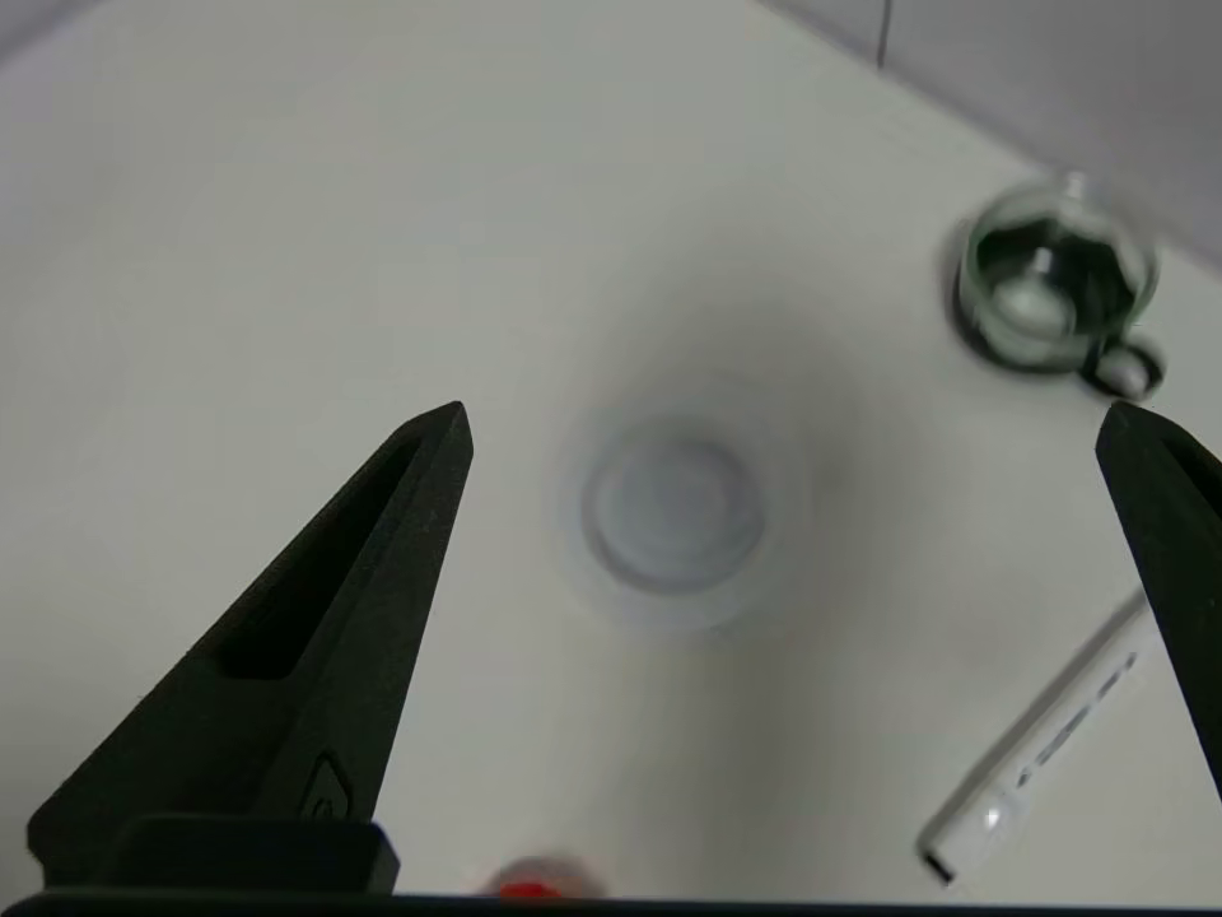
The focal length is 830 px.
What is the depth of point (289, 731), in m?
0.07
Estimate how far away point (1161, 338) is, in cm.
37.4
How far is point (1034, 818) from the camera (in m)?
0.31
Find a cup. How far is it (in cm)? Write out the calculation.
Location: (1057, 259)
Opposite edges: (963, 251), (1149, 299)
Apparent size = √((1149 - 963)² + (299 - 251)²) = 192 px
Actual size ≈ 7.5 cm
Distance from the camera = focal length × actual size / apparent size = 830 × 7.5 / 192 = 32.4 cm
